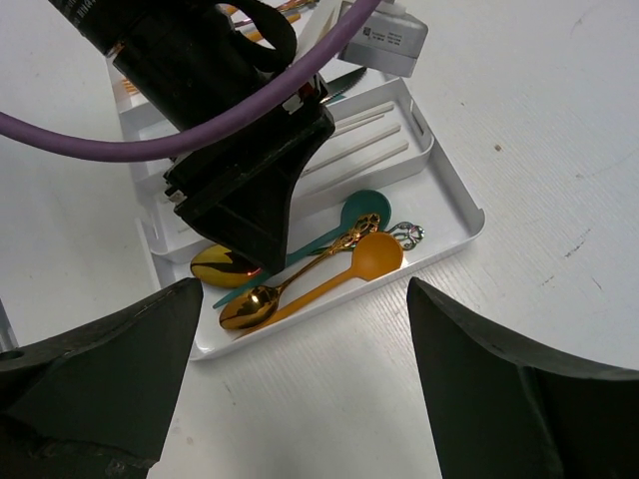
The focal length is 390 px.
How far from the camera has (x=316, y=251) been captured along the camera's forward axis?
35.2cm

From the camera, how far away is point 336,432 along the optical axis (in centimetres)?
31.6

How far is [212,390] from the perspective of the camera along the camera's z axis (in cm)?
33.7

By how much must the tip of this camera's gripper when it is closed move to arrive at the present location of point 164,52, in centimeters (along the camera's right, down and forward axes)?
(-6.6, -10.6, 3.0)

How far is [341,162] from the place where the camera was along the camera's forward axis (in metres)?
0.373

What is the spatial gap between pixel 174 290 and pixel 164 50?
11.9 cm

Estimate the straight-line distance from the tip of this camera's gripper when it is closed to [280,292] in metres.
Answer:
0.201

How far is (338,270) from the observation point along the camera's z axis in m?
0.347

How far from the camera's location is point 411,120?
368mm

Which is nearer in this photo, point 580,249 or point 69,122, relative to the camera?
point 580,249

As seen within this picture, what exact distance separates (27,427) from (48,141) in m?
0.114

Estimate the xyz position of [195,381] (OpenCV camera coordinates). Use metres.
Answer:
(-0.109, 0.119, 0.341)

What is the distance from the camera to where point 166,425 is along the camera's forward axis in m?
0.119

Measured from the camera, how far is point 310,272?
350 millimetres

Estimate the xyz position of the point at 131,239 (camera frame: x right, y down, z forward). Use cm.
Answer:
(-18.6, -0.5, 38.3)

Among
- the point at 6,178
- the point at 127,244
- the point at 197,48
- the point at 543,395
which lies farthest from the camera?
the point at 6,178

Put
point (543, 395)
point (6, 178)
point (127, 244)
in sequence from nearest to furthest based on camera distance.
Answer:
point (543, 395) < point (127, 244) < point (6, 178)

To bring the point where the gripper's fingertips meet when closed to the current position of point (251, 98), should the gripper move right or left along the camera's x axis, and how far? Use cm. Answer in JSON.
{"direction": "left", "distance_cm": 1.9}

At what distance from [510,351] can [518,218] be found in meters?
0.297

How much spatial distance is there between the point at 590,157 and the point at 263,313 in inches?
12.70

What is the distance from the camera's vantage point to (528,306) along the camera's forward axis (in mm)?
323

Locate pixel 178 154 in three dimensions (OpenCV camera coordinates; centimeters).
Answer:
(-5.4, -3.5, 14.8)

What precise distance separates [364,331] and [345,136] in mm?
186

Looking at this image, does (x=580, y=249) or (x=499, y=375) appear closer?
(x=499, y=375)

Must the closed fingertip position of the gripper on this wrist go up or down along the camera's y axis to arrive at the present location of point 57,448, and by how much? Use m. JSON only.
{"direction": "down", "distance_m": 0.021}

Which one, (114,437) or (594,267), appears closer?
(114,437)

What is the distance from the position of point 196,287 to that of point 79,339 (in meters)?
0.064
